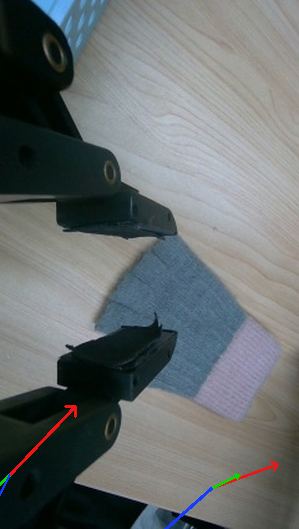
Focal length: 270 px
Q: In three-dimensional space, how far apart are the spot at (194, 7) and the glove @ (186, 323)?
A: 23.7 centimetres
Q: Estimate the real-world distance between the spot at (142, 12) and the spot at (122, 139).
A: 8.5 centimetres
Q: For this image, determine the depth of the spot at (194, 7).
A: 19.5 centimetres
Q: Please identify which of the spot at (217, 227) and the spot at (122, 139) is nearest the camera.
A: The spot at (122, 139)
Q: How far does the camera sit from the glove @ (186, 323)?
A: 22.4 centimetres
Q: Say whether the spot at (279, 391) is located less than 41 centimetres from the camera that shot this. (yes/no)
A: Yes
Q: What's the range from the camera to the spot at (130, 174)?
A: 19.7 centimetres
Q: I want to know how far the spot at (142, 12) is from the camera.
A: 18.5 centimetres
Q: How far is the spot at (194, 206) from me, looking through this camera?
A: 21.5 centimetres
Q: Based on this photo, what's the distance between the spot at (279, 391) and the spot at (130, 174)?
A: 25.0 centimetres
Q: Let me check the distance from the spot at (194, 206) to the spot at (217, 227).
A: 2.8 centimetres
